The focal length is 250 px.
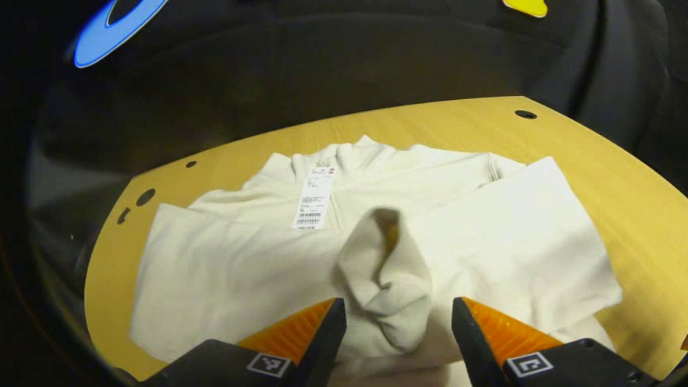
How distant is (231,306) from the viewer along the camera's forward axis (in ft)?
0.53

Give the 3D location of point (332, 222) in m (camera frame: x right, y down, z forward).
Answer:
(-0.012, 0.034, 0.252)

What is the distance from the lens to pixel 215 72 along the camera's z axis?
14.24 inches

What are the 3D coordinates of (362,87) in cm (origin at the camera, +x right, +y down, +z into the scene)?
(2.7, -23.6, 45.2)

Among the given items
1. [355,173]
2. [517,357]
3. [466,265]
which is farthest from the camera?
[355,173]

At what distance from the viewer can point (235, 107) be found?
0.42 metres

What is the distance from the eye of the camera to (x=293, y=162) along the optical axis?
0.35 meters

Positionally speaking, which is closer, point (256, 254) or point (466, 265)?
point (466, 265)

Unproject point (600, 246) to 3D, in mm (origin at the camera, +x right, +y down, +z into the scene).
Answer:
(192, 49, 110)

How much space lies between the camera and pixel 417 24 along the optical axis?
364mm

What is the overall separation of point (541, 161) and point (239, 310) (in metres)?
0.35

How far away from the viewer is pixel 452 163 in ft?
0.96

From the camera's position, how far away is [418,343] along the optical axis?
120mm

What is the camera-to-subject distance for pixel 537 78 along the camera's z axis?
46.6cm

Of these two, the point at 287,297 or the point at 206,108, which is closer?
the point at 287,297

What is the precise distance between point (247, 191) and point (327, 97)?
26.9 cm

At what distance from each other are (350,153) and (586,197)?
0.33 meters

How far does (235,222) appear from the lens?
0.848 feet

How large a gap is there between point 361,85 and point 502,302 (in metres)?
0.46

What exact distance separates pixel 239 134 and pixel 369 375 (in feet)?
1.67

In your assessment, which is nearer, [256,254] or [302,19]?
[256,254]

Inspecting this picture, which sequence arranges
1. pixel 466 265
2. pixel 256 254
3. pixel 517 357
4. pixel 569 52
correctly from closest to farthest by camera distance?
1. pixel 517 357
2. pixel 466 265
3. pixel 256 254
4. pixel 569 52

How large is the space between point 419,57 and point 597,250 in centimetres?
48.0
